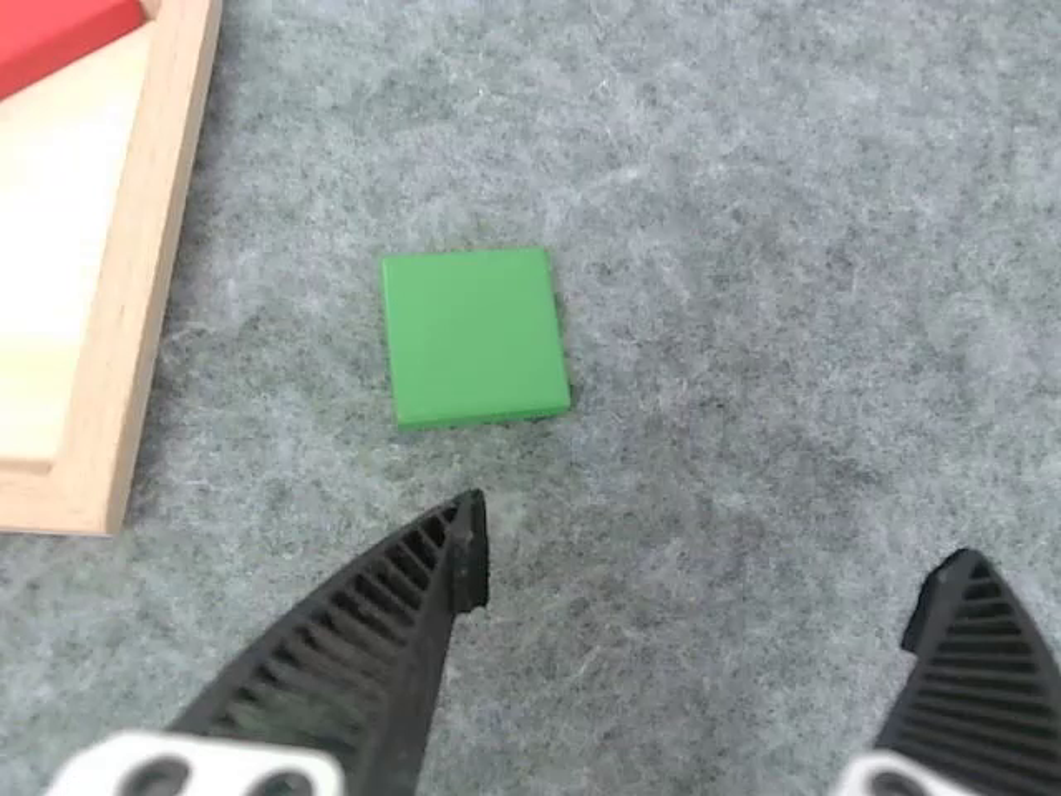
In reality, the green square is 0.04 m wide.
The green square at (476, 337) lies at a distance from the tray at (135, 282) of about 0.07 m.
